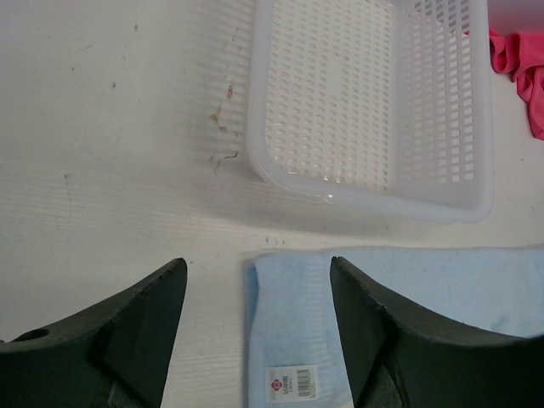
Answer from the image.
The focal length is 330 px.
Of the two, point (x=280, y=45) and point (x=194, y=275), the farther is point (x=280, y=45).
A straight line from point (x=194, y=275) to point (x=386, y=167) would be 26 cm long.
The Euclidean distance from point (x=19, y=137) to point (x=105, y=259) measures 12 cm.
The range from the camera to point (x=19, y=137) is 25 cm.
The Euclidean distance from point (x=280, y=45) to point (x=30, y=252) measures 31 cm.
